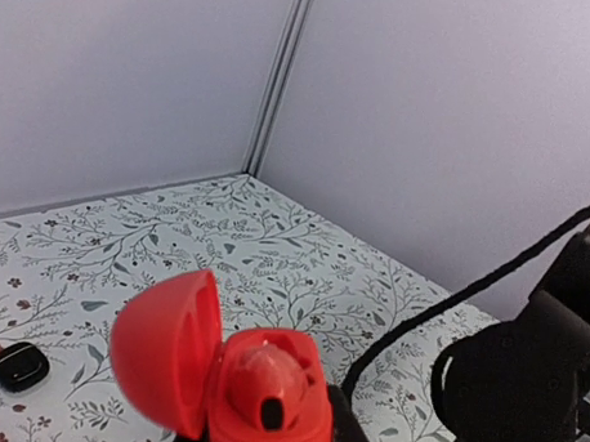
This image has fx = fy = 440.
Query: How far away does the seated earbud at (266, 382) sit from the point where this was shot?
Result: 6.3cm.
Query: How much more distant than the red charging case at (272, 431) is the surface at (14, 291)?
Result: 36.0cm.
Query: What depth does the camera see the surface at (63, 248) at?
Result: 52.5cm.
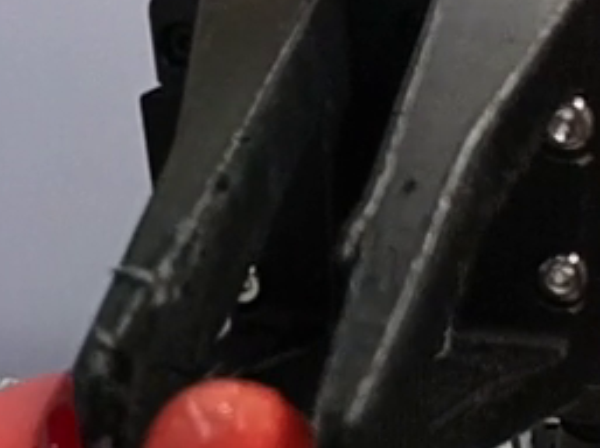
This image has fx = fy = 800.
Query: How far away does the surface at (447, 421) sit from the point where this was shot?
Result: 7.5cm.
Query: What depth does the camera see the surface at (419, 248) at?
Result: 6.6cm.
